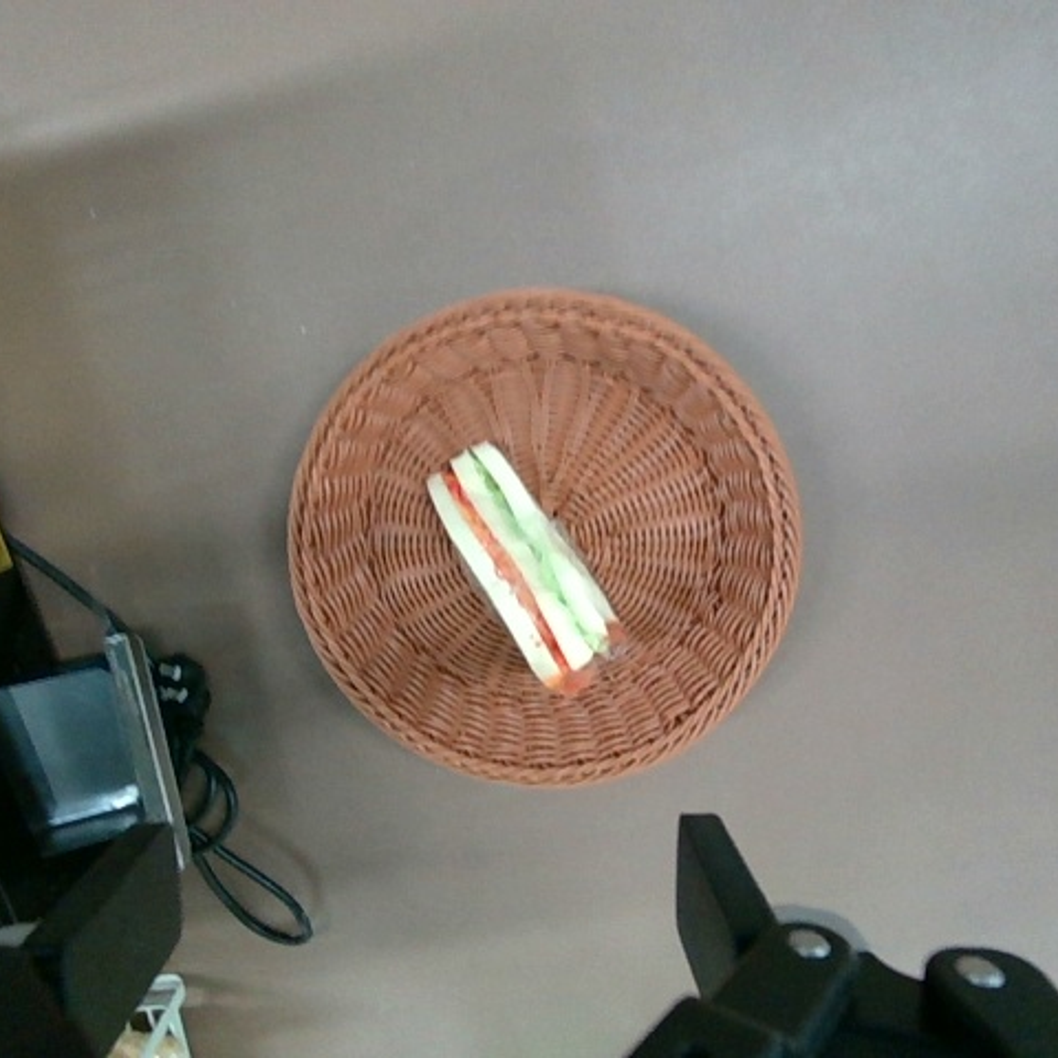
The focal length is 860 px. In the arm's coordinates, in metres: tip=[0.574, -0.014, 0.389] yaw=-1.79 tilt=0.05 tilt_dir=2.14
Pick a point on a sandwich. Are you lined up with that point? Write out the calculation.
Sandwich: pixel (552, 607)
Where the gripper would land: (539, 523)
Offset right in the image: about 0.007 m
Offset up in the image: about -0.037 m
Image right, in the arm's axes = (cos(yaw), sin(yaw)) = (cos(-1.79), sin(-1.79)) = (-0.217, -0.976)
Image up, in the arm's axes = (-sin(yaw), cos(yaw)) = (0.976, -0.217)
Move = offset right * image right + offset up * image up = 0.007 * (-0.217, -0.976) + (-0.037) * (0.976, -0.217) = (-0.038, 0.001) m
Goal = tip + move = (0.574, -0.014) + (-0.038, 0.001) = (0.536, -0.013) m
Distance to move = sqrt((-0.038)^2 + 0.001^2) = 0.038 m
Lined up (within 0.02 m)? 0.038 >= 0.02, so no
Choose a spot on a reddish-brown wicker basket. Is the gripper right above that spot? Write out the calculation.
Reddish-brown wicker basket: pixel (624, 424)
Where the gripper would land: (539, 523)
Offset right in the image: about 0.050 m
Offset up in the image: about 0.049 m
Image right, in the arm's axes = (cos(yaw), sin(yaw)) = (cos(-1.79), sin(-1.79)) = (-0.217, -0.976)
Image up, in the arm's axes = (-sin(yaw), cos(yaw)) = (0.976, -0.217)
Move = offset right * image right + offset up * image up = 0.050 * (-0.217, -0.976) + 0.049 * (0.976, -0.217) = (0.037, -0.059) m
Goal = tip + move = (0.574, -0.014) + (0.037, -0.059) = (0.611, -0.073) m
Distance to move = sqrt(0.037^2 + (-0.059)^2) = 0.070 m
Lined up (within 0.02 m)? 0.070 >= 0.02, so no
